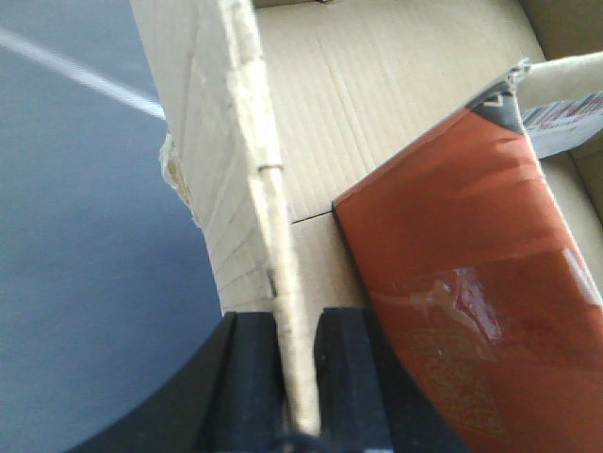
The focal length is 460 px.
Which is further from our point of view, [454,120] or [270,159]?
[454,120]

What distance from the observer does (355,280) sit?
28.2 cm

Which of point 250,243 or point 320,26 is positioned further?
point 320,26

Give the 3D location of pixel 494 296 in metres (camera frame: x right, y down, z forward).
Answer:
(0.074, 0.033, 0.170)

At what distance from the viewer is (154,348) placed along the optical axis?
1.624 ft

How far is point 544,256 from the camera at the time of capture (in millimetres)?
146

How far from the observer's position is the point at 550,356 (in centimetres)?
15.8

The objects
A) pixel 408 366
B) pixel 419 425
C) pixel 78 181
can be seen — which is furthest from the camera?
pixel 78 181

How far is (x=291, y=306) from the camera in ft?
0.304

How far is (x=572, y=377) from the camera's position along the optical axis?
153 millimetres

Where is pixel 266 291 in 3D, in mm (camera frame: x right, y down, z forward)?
(-5, 18, 100)

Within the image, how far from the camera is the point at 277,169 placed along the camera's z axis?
0.299 ft

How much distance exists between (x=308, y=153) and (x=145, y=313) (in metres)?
0.312

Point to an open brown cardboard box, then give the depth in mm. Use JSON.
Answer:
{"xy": [377, 113], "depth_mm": 315}

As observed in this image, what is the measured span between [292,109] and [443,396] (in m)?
0.185

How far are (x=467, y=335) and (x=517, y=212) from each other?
65 mm

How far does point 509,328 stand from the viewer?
0.557ft

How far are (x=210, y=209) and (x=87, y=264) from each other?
42.1 cm
